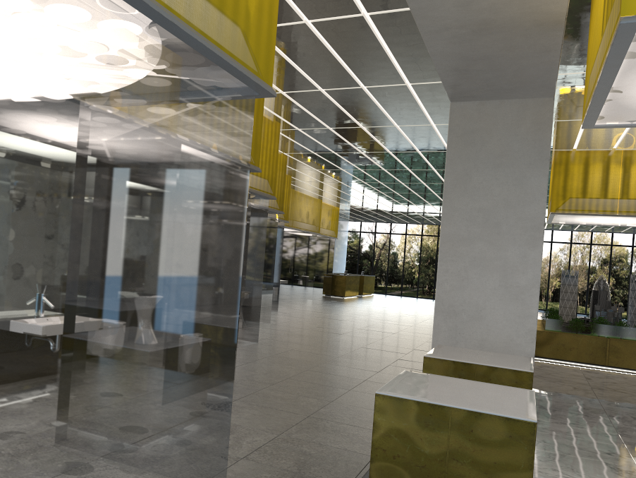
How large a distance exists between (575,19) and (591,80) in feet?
8.77

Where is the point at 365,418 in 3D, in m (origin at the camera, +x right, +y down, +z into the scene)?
(0.68, 2.70, 9.41)

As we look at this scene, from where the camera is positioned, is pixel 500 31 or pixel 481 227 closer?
pixel 500 31

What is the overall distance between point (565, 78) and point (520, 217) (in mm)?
2759

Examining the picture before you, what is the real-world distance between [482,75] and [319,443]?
6.15 metres

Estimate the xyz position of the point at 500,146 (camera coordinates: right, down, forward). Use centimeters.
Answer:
(309, -160, 1148)

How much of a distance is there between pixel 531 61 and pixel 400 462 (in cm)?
632

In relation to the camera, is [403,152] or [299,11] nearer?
[299,11]

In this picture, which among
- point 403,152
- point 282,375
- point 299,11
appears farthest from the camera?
point 403,152

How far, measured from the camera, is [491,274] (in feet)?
37.4

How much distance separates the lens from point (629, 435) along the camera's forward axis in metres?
10.6

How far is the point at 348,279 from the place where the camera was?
138 ft

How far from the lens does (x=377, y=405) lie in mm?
5739

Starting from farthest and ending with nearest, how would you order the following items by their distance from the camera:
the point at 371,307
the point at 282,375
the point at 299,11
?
the point at 371,307
the point at 282,375
the point at 299,11

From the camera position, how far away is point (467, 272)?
11.5m

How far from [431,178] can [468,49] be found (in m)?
16.6

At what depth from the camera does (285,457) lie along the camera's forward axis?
7.03m

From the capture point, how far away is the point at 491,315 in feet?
37.3

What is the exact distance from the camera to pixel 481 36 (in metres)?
8.49

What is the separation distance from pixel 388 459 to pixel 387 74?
8.08m

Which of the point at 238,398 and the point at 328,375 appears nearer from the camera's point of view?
the point at 238,398

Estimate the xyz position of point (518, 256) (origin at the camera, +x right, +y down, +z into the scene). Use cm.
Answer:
(333, 31, 1131)

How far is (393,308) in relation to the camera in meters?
35.0
